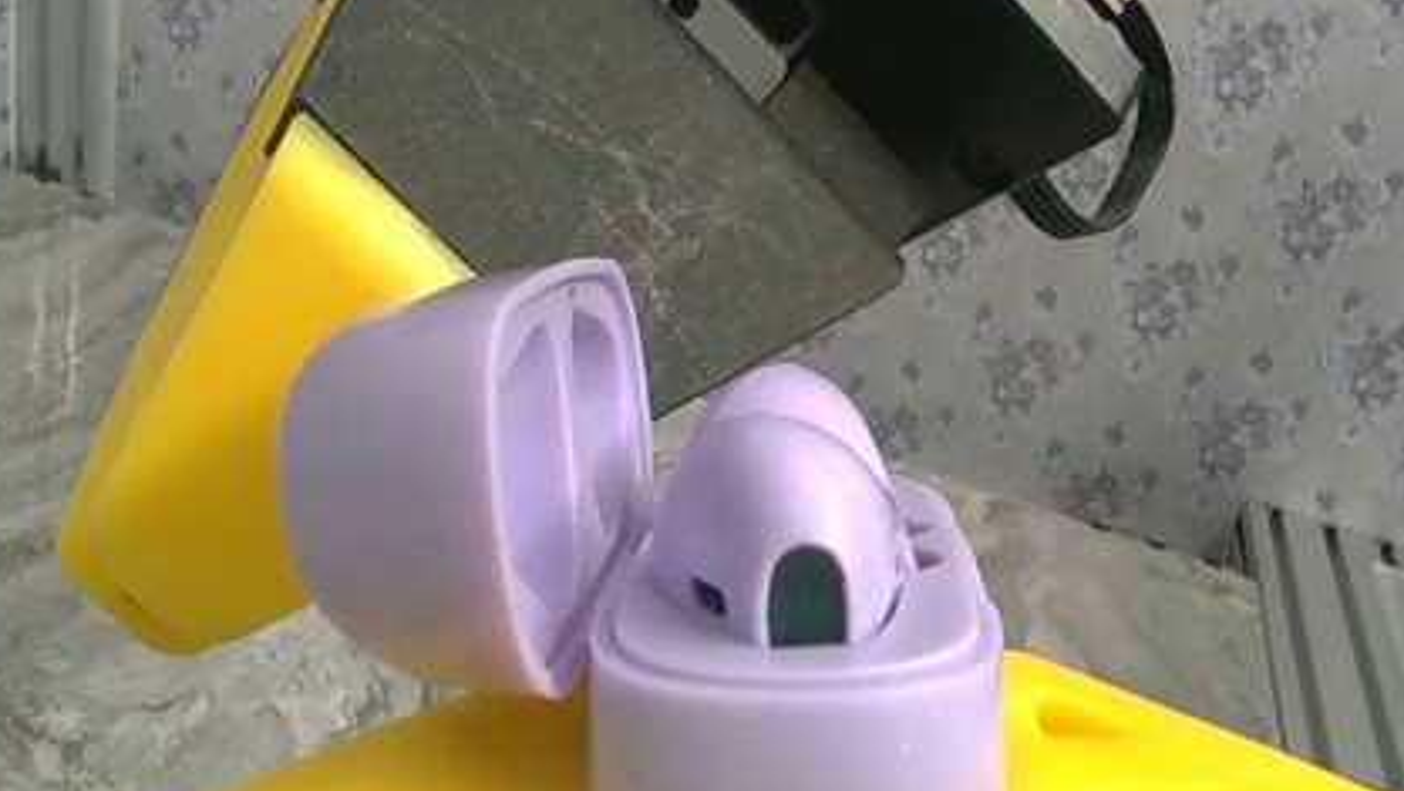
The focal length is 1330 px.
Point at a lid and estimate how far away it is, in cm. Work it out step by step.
Position in the image: (466, 432)
Opposite edges: (466, 284), (466, 684)
Span in the image = 684 − 284 = 400 px
Physical span ≈ 1.9 cm
Depth = focal length × physical span / span in the image = 1330 × 1.9 / 400 = 6.3 cm
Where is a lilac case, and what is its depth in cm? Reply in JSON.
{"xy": [779, 634], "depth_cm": 6.1}
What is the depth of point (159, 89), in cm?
80.2
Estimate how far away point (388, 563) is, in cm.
6.1
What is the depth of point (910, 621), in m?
0.064
